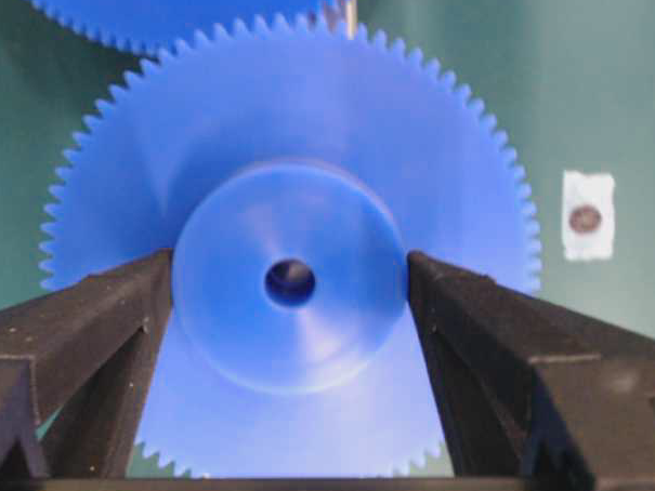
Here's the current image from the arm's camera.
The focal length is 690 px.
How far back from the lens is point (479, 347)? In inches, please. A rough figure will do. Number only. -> 5
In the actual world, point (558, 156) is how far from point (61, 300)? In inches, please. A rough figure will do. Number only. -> 7
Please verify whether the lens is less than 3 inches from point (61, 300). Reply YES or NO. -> NO
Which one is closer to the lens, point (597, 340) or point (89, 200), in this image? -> point (597, 340)
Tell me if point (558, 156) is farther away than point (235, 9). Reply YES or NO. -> YES
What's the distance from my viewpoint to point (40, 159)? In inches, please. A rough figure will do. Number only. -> 10
